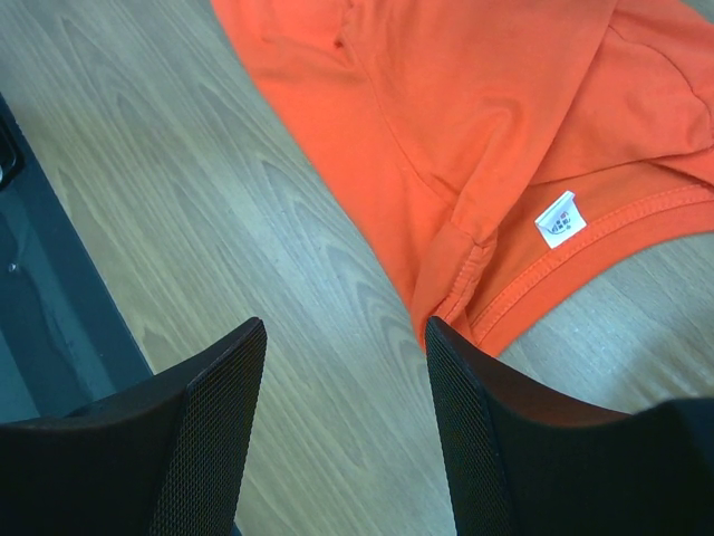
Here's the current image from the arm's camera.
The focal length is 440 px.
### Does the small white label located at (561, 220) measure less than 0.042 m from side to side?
Yes

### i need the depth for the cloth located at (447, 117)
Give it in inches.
11.6 in

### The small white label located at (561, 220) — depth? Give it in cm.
27.4 cm

